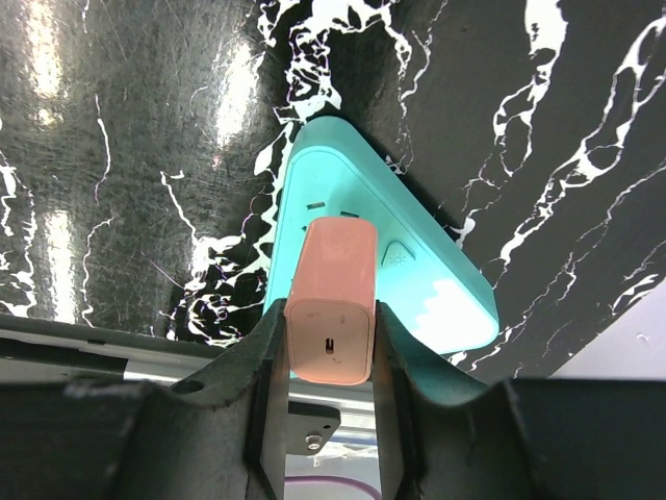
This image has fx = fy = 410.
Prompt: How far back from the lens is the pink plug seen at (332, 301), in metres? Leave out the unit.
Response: 0.117

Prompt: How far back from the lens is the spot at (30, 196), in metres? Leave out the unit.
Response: 0.186

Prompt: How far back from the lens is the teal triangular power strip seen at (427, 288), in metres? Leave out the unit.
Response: 0.186

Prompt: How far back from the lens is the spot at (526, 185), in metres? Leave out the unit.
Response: 0.207

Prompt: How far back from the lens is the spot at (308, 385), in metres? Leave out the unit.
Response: 0.312

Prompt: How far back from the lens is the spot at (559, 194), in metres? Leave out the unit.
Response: 0.213

